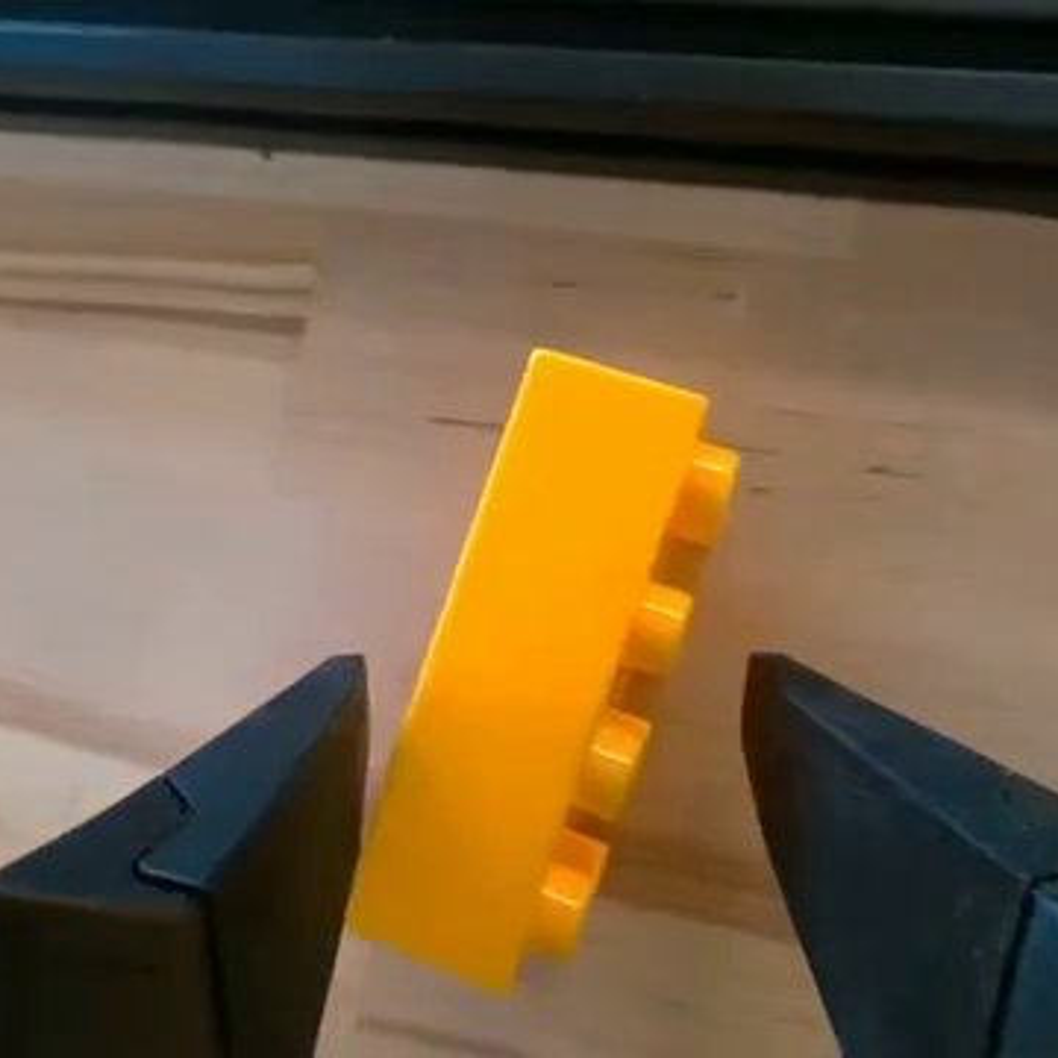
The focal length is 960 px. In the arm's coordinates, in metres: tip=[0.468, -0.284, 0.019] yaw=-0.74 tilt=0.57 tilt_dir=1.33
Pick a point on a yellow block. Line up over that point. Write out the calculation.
Yellow block: at (553, 662)
Spot straight below the gripper: (566, 692)
Offset right in the image ≈ 0.001 m
Offset up in the image ≈ 0.003 m
Image right, in the arm's axes = (cos(yaw), sin(yaw)) = (cos(-0.74), sin(-0.74)) = (0.738, -0.674)
Image up, in the arm's axes = (-sin(yaw), cos(yaw)) = (0.674, 0.738)
Move = offset right * image right + offset up * image up = 0.001 * (0.738, -0.674) + 0.003 * (0.674, 0.738) = (0.003, 0.002) m
Goal = tip + move = (0.468, -0.284) + (0.003, 0.002) = (0.471, -0.282) m
Length of the move = sqrt(0.003^2 + 0.002^2) = 0.004 m
Lined up to begin with (within 0.02 m)? 0.004 < 0.02, so yes
